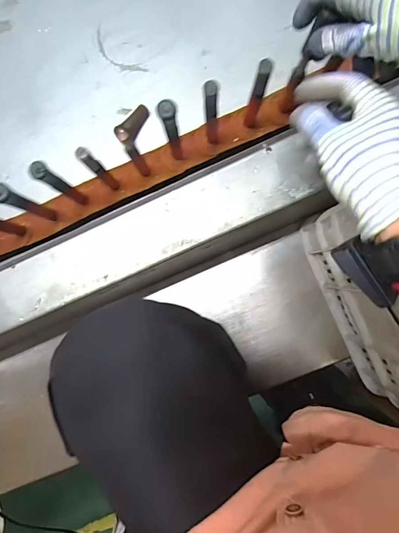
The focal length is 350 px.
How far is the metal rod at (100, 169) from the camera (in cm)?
43.1
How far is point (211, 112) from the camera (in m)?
0.406
